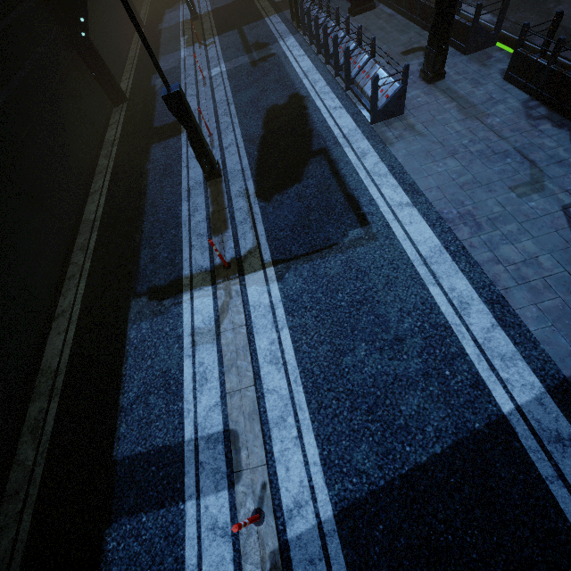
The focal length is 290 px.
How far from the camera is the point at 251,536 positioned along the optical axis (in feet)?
13.4

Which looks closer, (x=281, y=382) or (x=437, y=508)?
(x=437, y=508)

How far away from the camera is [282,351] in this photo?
5.45 m

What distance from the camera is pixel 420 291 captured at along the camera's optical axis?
5.48 m

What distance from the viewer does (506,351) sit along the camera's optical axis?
4.62 metres

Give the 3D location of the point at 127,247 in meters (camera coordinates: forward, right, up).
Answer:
(8.09, -4.49, 1.07)

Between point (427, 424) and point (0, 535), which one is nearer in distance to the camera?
point (427, 424)

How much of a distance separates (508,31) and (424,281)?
11606 millimetres

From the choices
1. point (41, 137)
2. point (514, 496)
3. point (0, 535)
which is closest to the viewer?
point (514, 496)

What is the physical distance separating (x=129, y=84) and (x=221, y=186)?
1188cm

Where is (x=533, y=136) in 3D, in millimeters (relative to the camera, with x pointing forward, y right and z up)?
(6930, 6031, 3627)

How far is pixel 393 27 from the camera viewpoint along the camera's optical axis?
38.6 feet

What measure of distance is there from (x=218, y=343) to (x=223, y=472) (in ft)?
7.43

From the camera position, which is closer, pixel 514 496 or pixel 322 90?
pixel 514 496

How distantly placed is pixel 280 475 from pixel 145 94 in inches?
664

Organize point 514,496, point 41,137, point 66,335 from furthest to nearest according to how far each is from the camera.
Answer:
1. point 41,137
2. point 66,335
3. point 514,496

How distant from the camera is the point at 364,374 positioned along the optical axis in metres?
4.91

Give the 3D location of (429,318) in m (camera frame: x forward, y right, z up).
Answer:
(5.17, 2.61, -0.59)

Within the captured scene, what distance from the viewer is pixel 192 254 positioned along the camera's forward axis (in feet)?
24.2

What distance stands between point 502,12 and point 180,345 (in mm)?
13288

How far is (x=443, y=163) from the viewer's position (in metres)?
7.11

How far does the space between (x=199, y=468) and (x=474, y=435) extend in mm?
4272

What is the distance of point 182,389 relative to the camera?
18.0 feet
